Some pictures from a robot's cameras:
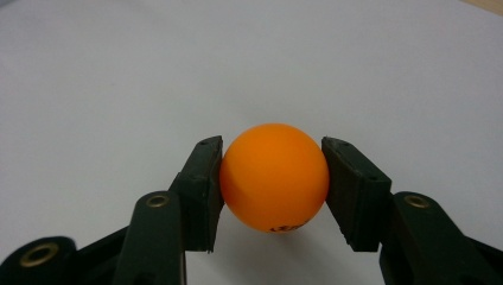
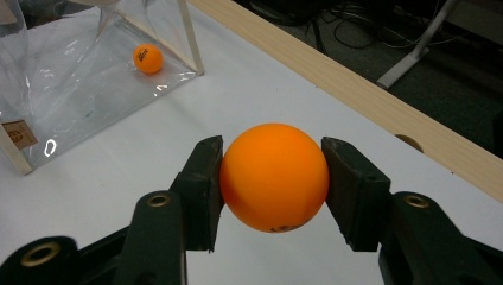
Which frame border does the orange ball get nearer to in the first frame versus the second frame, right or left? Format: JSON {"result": "right"}
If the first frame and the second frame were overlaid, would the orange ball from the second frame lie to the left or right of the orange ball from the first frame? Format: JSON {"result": "left"}
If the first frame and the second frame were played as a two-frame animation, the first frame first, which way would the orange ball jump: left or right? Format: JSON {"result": "left"}
